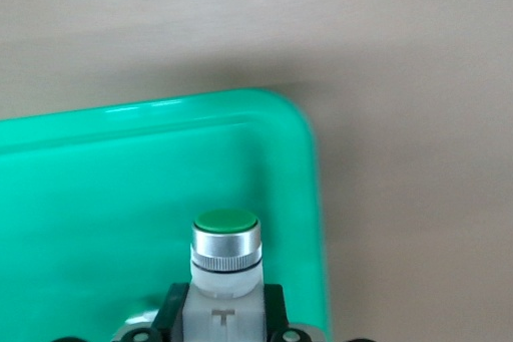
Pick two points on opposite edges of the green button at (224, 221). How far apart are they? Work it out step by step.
Real size ≈ 2.2 cm
Opposite edges: (194, 221), (257, 221)
Size in the image = 257 - 194 = 63 px
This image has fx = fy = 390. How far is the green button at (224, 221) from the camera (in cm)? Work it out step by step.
Depth = focal length · real size / size in the image = 390 · 2.2 / 63 = 13.6 cm
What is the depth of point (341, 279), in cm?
28.4
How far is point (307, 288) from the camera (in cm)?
24.9
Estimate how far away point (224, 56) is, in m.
0.233
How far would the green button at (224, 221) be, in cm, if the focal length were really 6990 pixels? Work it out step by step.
Depth = focal length · real size / size in the image = 6990 · 2.2 / 63 = 244.1 cm
